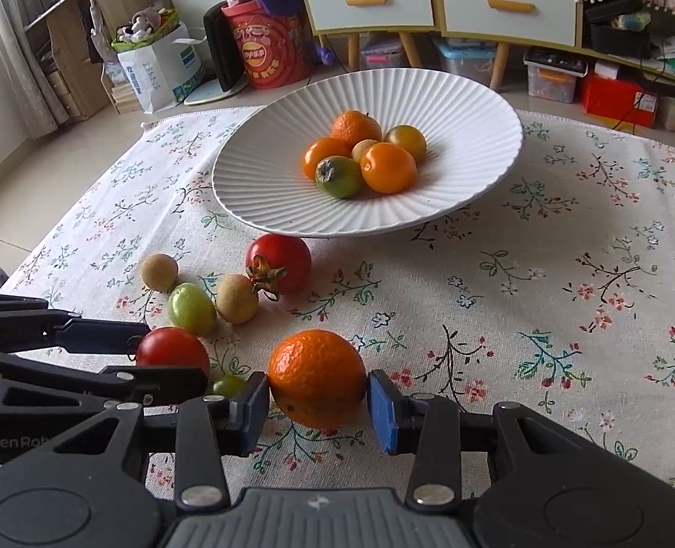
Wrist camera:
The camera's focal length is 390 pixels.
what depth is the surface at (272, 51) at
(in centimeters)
Looks like 117.5 cm.

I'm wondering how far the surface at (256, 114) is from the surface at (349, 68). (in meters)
It's about 1.012 m.

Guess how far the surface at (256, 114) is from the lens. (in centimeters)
The depth is 30.2 cm.

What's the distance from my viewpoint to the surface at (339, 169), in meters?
0.236 m.

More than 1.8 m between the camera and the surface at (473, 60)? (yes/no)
no

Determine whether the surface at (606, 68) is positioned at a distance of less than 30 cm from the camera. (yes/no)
no

